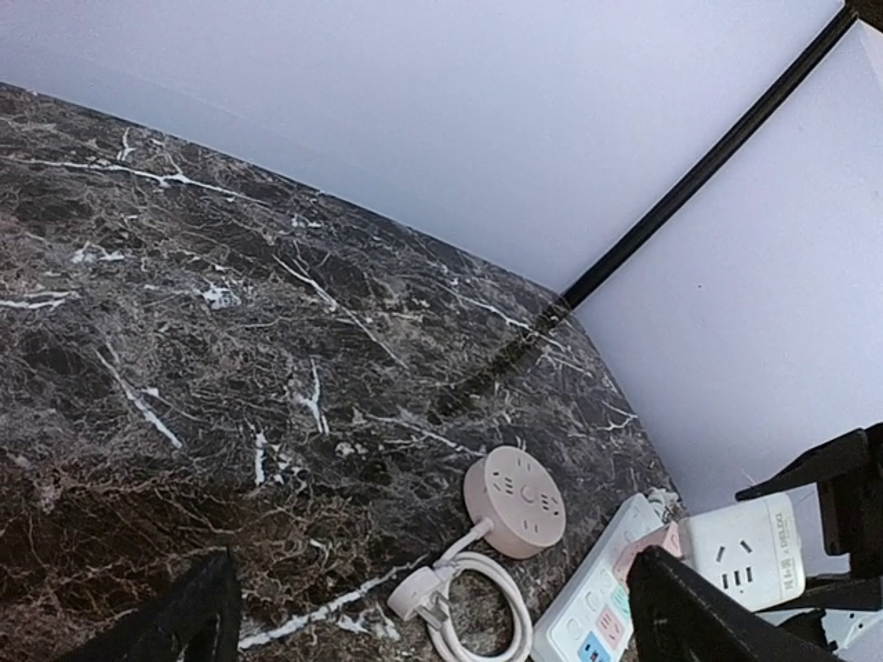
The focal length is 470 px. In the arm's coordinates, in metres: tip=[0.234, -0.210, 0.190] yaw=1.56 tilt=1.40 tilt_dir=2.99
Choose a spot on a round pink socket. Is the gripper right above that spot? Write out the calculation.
Round pink socket: at (512, 498)
Where the gripper would land: below the picture
Gap right in the picture ~ 0.195 m
Gap up in the picture ~ 0.177 m
Picture right, in the arm's axes = (cos(yaw), sin(yaw)) = (cos(1.56), sin(1.56)) = (0.011, 1.000)
Picture up, in the arm's axes = (-sin(yaw), cos(yaw)) = (-1.000, 0.011)
Move = gap right * picture right + gap up * picture up = 0.195 * (0.011, 1.000) + 0.177 * (-1.000, 0.011) = (-0.175, 0.197) m
Goal = tip + move = (0.234, -0.210) + (-0.175, 0.197) = (0.059, -0.013) m
Distance to move = sqrt((-0.175)**2 + 0.197**2) = 0.264 m
Lined up (within 0.02 m)? 0.264 >= 0.02, so no
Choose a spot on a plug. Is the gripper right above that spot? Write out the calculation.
Plug: at (418, 593)
Where the gripper would land: below the picture
Gap right in the picture ~ 0.099 m
Gap up in the picture ~ 0.069 m
Picture right, in the arm's axes = (cos(yaw), sin(yaw)) = (cos(1.56), sin(1.56)) = (0.011, 1.000)
Picture up, in the arm's axes = (-sin(yaw), cos(yaw)) = (-1.000, 0.011)
Move = gap right * picture right + gap up * picture up = 0.099 * (0.011, 1.000) + 0.069 * (-1.000, 0.011) = (-0.068, 0.100) m
Goal = tip + move = (0.234, -0.210) + (-0.068, 0.100) = (0.166, -0.110) m
Distance to move = sqrt((-0.068)**2 + 0.100**2) = 0.121 m
Lined up (within 0.02 m)? 0.121 >= 0.02, so no
